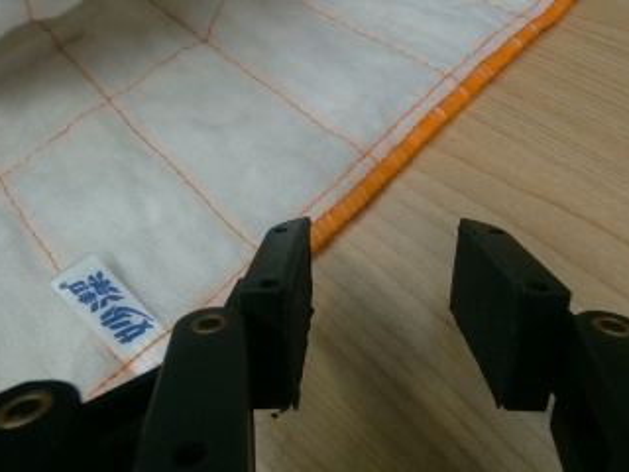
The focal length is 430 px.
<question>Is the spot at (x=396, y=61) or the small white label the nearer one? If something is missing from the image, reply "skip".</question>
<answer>small white label</answer>
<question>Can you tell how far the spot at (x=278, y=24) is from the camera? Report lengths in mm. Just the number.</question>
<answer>177</answer>
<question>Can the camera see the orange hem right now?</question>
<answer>Yes</answer>
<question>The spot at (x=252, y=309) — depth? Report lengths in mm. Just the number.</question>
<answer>73</answer>
